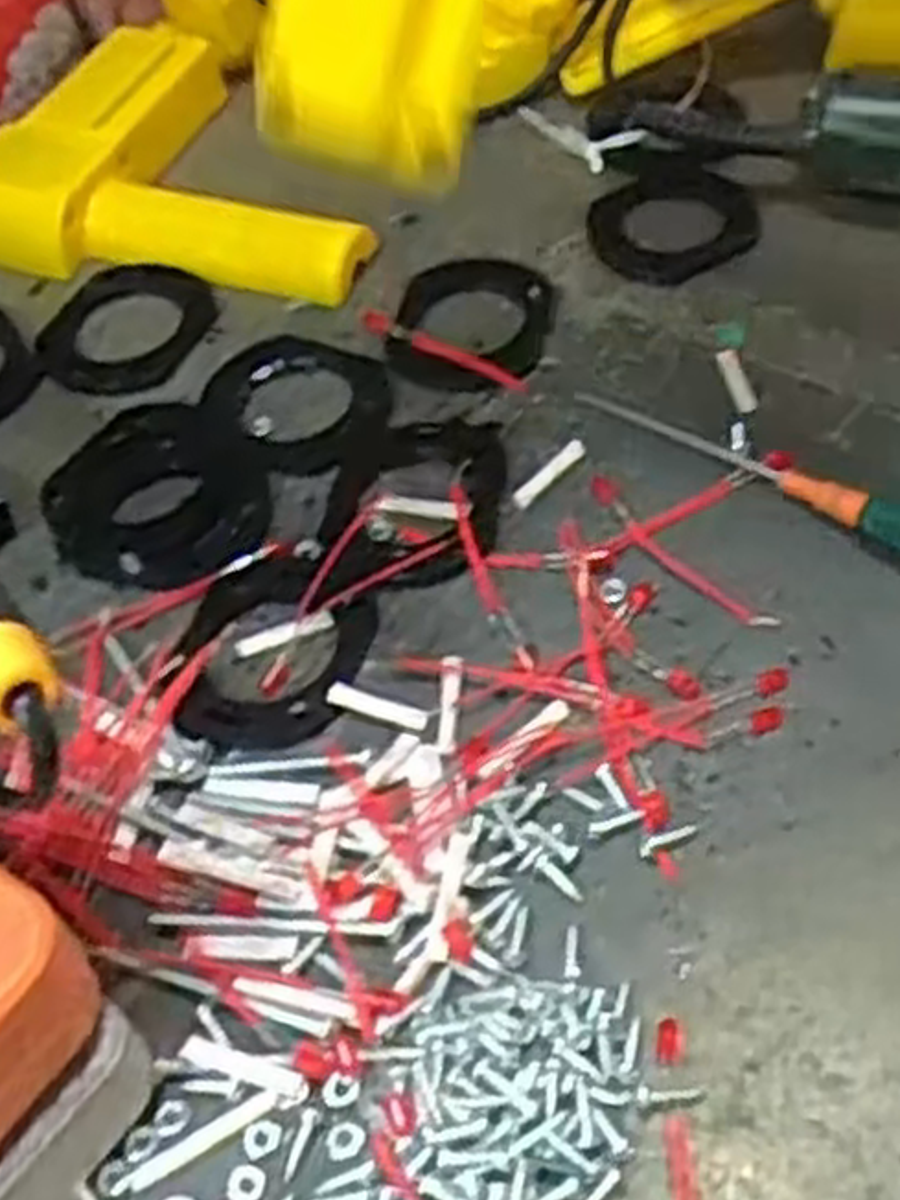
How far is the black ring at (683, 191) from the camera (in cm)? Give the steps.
Edge pixels: (585, 225), (761, 225)
Physical size ≈ 6.1 cm
Size in pixels = 761 - 585 = 176 px
Focal length ≈ 1390 px
Distance from the camera = focal length · physical size / size in pixels = 1390 · 6.1 / 176 = 48.2 cm
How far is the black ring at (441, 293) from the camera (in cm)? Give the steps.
Edge pixels: (395, 320), (554, 320)
Physical size ≈ 5.2 cm
Size in pixels = 554 - 395 = 159 px
Distance from the camera = focal length · physical size / size in pixels = 1390 · 5.2 / 159 = 45.5 cm
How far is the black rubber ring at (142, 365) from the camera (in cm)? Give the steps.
Edge pixels: (40, 332), (210, 330)
Physical size ≈ 5.6 cm
Size in pixels = √((210 - 40)² + (332 - 330)²) = 170 px
Distance from the camera = focal length · physical size / size in pixels = 1390 · 5.6 / 170 = 45.8 cm
